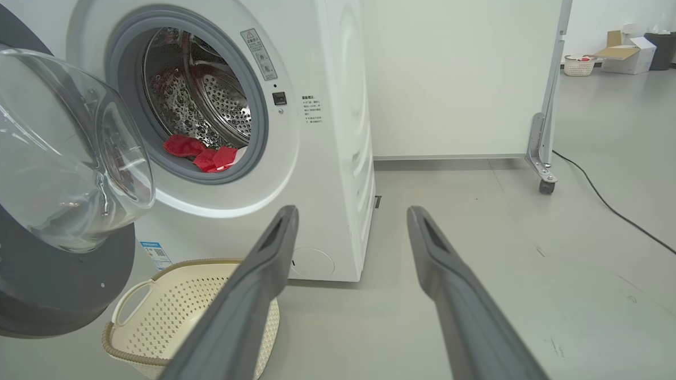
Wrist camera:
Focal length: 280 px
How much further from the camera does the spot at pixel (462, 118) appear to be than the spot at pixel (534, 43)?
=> 174 millimeters
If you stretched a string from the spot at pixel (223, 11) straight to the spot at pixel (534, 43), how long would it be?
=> 818 millimeters
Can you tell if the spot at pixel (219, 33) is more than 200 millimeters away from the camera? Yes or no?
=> yes
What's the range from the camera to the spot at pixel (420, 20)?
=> 855 millimeters
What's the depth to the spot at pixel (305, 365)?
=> 493 millimeters
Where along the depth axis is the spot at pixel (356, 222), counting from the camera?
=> 580 millimeters
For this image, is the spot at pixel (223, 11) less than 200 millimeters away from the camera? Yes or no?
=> no
